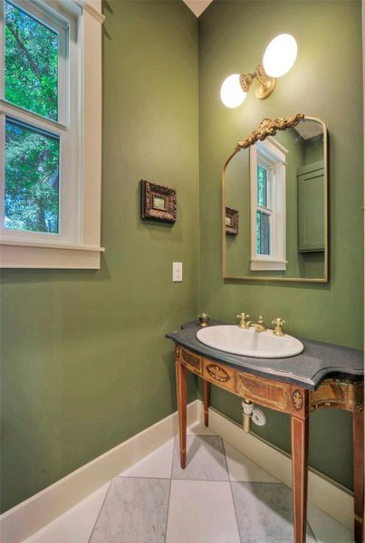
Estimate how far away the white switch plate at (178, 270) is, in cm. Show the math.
Endpoints: (177, 261), (177, 282)
Real size ≈ 13.8 cm
Size in the image = 282 - 261 = 21 px
Focal length ≈ 220 px
Distance = focal length · real size / size in the image = 220 · 13.8 / 21 = 144.6 cm
